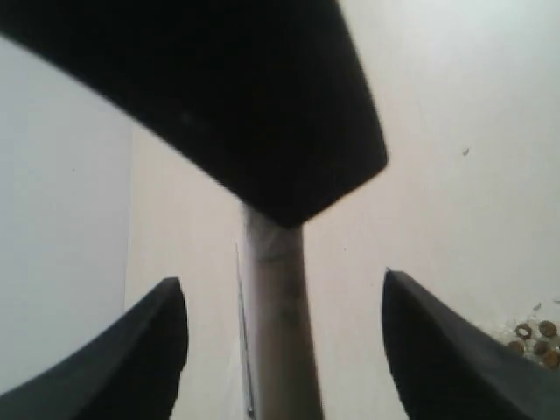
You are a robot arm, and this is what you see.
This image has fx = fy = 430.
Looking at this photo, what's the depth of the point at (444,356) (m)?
0.079 m
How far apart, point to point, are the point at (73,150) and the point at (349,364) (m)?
0.477 m
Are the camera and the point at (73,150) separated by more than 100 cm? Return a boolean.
false
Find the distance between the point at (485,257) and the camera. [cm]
23.4 cm
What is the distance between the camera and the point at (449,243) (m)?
0.251 m
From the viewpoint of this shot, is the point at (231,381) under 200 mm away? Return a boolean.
false
